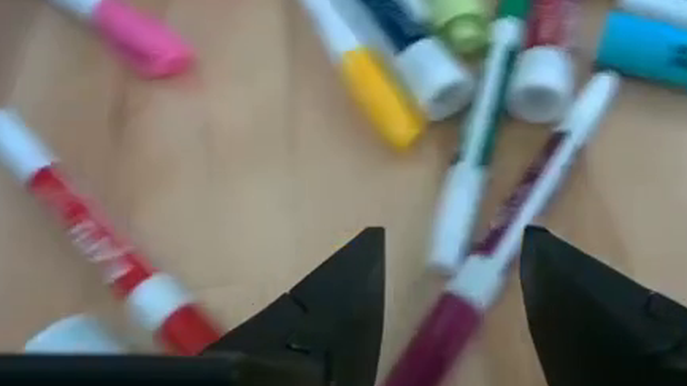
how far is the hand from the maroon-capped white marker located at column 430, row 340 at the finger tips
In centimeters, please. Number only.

2.6

